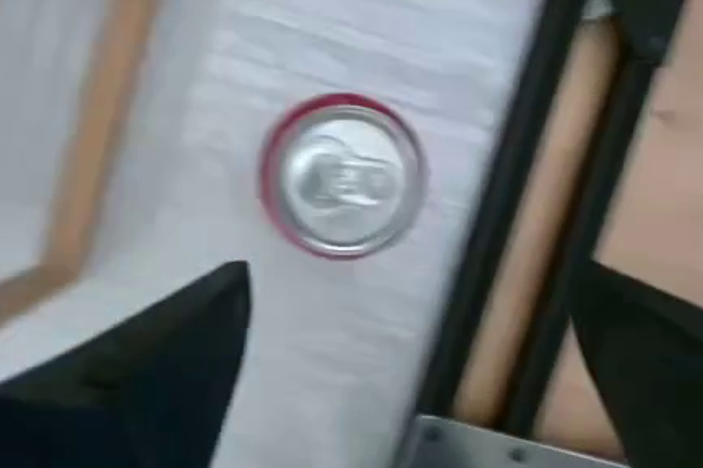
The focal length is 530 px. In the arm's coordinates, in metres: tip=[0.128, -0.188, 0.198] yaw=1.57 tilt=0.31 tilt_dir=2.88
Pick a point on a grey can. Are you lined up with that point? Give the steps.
Grey can: at (343, 174)
Spot straight below the gripper: (351, 215)
Gap right in the image: about -0.005 m
Gap up in the image: about 0.024 m
Image right, in the arm's axes = (cos(yaw), sin(yaw)) = (cos(1.57), sin(1.57)) = (0.001, 1.000)
Image up, in the arm's axes = (-sin(yaw), cos(yaw)) = (-1.000, 0.001)
Move = gap right * image right + gap up * image up = -0.005 * (0.001, 1.000) + 0.024 * (-1.000, 0.001) = (-0.024, -0.005) m
Goal = tip + move = (0.128, -0.188) + (-0.024, -0.005) = (0.104, -0.193) m
Length of the move = sqrt((-0.024)^2 + (-0.005)^2) = 0.025 m
Lined up (within 0.02 m)? 0.025 >= 0.02, so no
